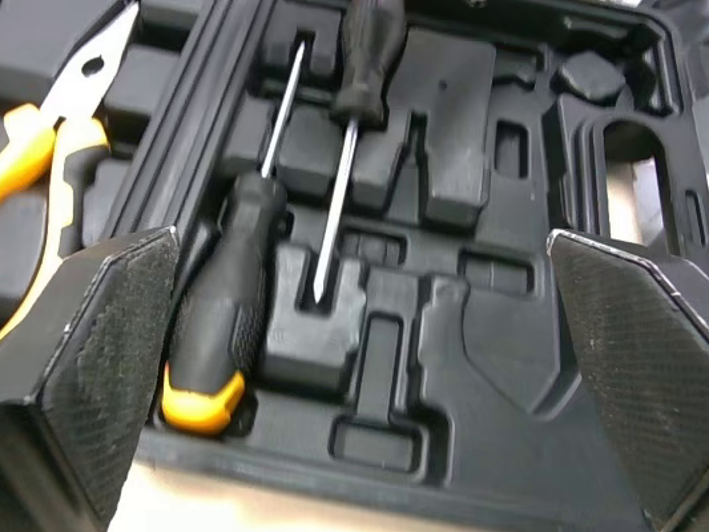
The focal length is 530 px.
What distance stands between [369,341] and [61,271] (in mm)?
110

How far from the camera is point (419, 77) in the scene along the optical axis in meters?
0.225

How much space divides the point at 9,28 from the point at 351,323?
0.554 feet

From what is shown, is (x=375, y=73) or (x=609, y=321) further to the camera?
(x=375, y=73)

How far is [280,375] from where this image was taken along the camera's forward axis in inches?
6.07

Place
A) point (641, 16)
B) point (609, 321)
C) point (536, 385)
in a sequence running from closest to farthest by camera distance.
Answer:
point (609, 321)
point (536, 385)
point (641, 16)

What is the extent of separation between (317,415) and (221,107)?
0.381ft

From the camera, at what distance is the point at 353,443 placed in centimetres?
15.2

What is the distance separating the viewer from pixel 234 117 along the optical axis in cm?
19.6

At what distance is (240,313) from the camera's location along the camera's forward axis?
0.157 meters

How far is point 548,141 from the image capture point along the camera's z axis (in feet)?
0.728

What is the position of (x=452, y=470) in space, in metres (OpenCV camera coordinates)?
(0.027, 0.057, 0.145)

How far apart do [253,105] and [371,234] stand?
0.068 metres

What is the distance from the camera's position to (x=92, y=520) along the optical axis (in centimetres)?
6.6

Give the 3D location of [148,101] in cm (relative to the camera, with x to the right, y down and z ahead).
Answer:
(-7.5, -6.0, 18.9)

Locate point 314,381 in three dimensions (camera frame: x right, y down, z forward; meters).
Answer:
(-0.012, 0.034, 0.155)

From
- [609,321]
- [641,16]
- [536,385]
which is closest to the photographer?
[609,321]

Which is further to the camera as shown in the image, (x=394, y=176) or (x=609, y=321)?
(x=394, y=176)

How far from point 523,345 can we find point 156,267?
0.124 metres

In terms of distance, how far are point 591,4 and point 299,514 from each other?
25.2cm

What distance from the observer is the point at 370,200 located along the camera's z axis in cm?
19.5

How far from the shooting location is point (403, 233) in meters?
0.194

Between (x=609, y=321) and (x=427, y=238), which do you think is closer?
(x=609, y=321)
